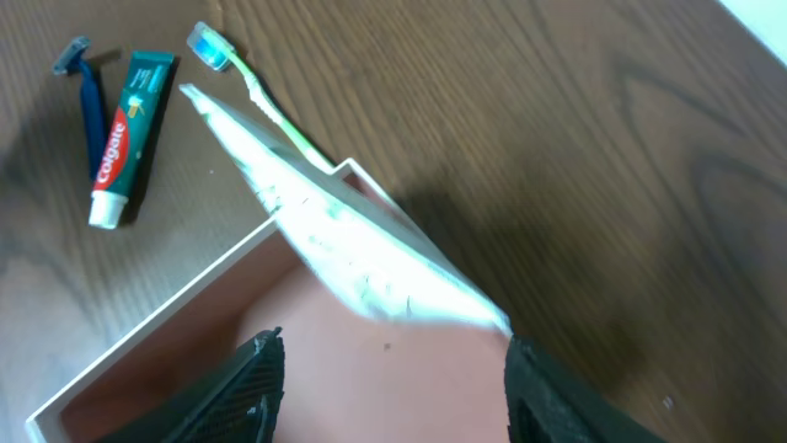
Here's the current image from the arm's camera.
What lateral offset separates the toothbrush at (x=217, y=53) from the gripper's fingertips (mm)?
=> left by 138 mm
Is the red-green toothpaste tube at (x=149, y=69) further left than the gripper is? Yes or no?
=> yes
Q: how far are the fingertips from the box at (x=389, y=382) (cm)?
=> ~18.1 cm
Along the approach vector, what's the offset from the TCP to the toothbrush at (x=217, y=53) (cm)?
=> ~26.6 cm
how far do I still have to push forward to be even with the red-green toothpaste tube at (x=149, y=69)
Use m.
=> ~0.262 m
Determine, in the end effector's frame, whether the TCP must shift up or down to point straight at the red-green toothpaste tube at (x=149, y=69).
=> up
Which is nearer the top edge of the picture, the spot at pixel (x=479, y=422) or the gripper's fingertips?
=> the gripper's fingertips
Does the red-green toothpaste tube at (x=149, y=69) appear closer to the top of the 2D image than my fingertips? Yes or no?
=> yes
